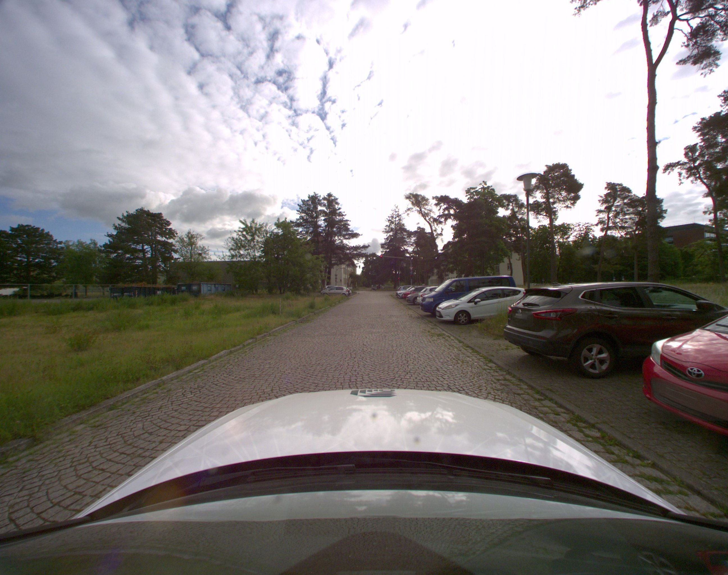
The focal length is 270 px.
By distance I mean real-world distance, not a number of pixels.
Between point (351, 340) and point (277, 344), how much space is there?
2.03 metres

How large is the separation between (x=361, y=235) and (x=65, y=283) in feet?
215

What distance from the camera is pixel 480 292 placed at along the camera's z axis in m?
11.2

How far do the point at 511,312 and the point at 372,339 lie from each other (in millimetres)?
3641

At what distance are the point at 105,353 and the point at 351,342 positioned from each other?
19.1 feet

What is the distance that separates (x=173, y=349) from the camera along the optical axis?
6401mm

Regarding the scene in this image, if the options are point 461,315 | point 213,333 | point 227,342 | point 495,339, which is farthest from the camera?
point 461,315

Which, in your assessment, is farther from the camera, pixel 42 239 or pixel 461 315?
pixel 42 239

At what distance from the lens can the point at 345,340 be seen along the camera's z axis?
7715 mm

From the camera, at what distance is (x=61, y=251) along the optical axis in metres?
65.5

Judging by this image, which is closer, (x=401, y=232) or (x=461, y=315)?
(x=461, y=315)

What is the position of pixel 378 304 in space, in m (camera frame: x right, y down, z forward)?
(0.72, 1.50, 21.88)

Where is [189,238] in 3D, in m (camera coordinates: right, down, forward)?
(-39.72, -10.41, 60.11)

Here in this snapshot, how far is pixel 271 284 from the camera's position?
34.4 metres

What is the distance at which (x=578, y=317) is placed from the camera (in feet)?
15.0

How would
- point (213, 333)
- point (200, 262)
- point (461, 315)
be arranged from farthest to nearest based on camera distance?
point (200, 262) → point (461, 315) → point (213, 333)

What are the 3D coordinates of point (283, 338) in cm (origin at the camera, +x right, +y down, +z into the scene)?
(-263, 161, 841)

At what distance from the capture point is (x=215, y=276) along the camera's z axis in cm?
6472

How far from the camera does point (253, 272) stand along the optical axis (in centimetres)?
3455

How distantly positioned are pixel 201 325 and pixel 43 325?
7.15 m

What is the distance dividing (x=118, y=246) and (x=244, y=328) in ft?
199

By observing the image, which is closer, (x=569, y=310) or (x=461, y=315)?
(x=569, y=310)

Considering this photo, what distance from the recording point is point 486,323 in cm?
967
